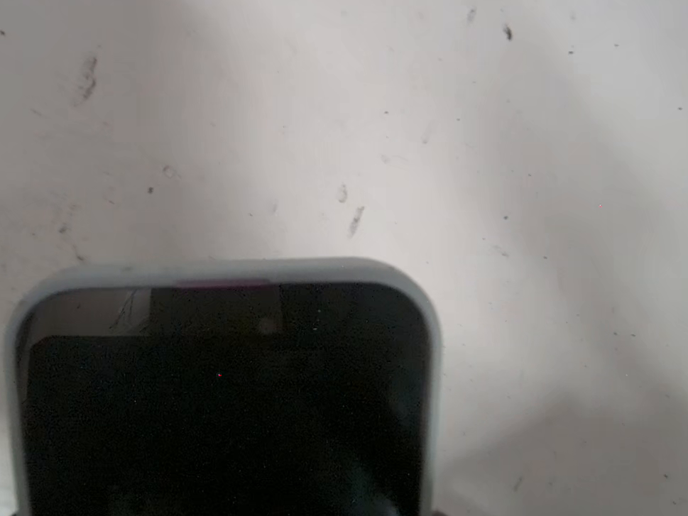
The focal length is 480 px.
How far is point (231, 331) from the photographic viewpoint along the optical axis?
76 mm

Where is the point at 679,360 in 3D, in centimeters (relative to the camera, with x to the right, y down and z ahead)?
(20.2, 6.1, 36.5)

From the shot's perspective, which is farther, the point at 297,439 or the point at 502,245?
the point at 502,245

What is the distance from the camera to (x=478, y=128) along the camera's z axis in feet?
0.710

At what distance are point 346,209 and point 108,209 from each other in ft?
0.270

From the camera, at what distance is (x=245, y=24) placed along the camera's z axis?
0.464 ft

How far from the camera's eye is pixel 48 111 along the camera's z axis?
0.106 m

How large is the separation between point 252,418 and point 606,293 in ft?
0.864

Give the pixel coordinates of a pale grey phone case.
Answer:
(210,271)

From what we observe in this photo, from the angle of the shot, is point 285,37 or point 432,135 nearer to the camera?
point 285,37

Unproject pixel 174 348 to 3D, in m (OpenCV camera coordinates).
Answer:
(-0.028, 0.014, 0.073)

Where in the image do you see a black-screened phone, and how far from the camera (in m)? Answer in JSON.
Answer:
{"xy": [224, 451], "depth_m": 0.078}

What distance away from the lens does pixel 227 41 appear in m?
0.138

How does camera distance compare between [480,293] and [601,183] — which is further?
[601,183]

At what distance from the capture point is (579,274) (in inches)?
10.91

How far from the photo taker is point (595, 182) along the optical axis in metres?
0.280

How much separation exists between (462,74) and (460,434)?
139 mm

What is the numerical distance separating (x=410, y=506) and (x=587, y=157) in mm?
227

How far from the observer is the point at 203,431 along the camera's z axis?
7.7 centimetres
